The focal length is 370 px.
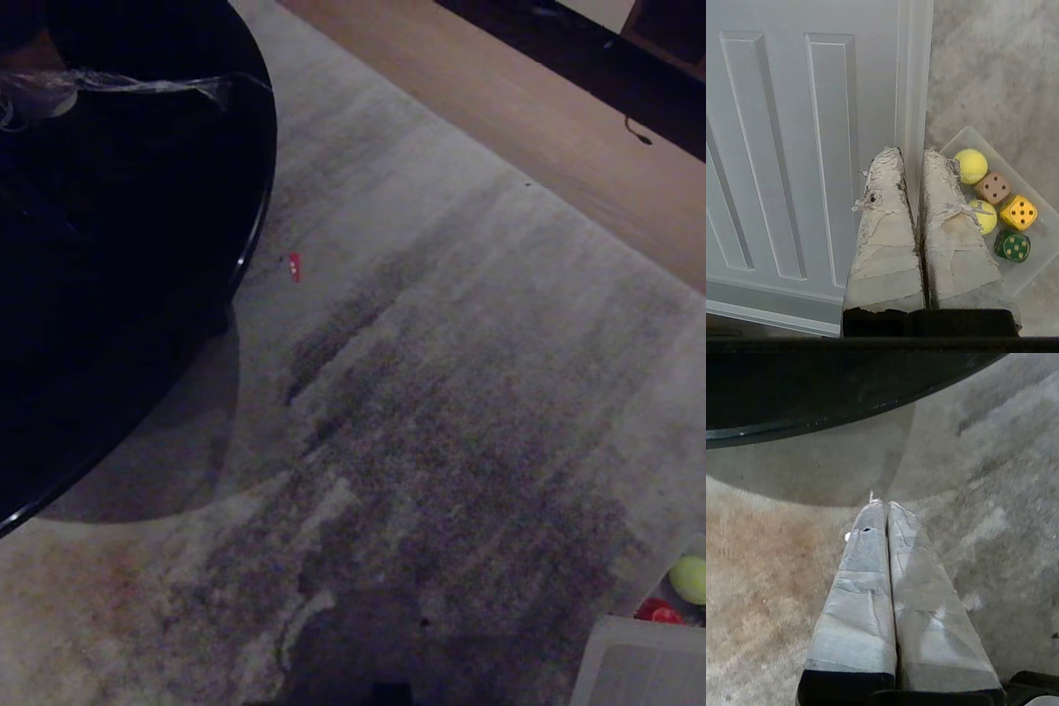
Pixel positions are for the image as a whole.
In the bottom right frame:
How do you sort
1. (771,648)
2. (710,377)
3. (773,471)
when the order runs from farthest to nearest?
1. (773,471)
2. (771,648)
3. (710,377)

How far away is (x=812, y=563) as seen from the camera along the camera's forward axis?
0.64 m

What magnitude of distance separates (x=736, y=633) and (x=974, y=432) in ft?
1.90

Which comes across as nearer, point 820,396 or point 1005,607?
point 820,396

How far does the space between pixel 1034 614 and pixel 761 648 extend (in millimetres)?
482

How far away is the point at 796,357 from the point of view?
249 mm

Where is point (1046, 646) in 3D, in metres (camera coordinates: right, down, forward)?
(0.287, 0.208, 0.680)

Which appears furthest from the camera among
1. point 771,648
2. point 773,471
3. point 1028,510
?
point 1028,510

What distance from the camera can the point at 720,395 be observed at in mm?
235

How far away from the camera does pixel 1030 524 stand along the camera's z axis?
0.73 metres

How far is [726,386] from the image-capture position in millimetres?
237

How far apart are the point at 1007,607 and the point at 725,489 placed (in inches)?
21.57

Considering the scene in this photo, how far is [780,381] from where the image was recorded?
0.24 m

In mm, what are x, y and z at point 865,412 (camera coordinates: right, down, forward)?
(-12, -78, 248)

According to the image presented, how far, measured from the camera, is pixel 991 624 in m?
0.67

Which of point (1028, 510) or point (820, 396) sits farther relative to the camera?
point (1028, 510)

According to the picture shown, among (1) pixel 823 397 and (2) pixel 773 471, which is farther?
(2) pixel 773 471

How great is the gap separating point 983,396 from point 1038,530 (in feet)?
0.95

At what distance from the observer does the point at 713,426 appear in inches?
9.03

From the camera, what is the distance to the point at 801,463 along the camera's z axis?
680 mm

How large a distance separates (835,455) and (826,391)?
453 millimetres

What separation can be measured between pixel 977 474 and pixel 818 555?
0.34 meters

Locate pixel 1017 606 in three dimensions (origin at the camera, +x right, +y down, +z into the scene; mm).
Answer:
(239, 139, 687)
